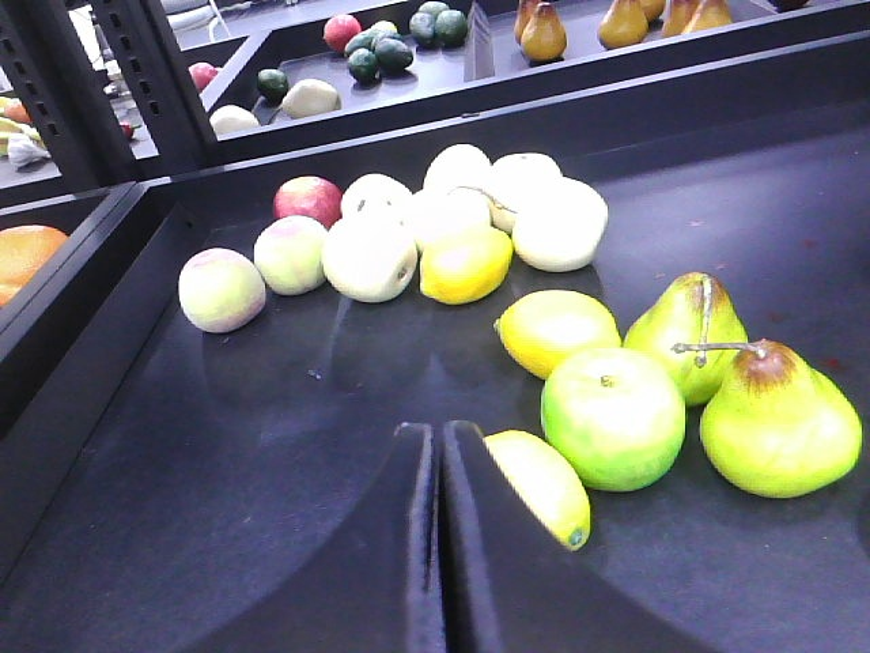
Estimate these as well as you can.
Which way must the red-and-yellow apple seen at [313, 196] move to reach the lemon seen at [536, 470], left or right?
Right
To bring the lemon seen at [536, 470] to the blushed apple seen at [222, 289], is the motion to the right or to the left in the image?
Left
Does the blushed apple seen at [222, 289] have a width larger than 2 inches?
Yes
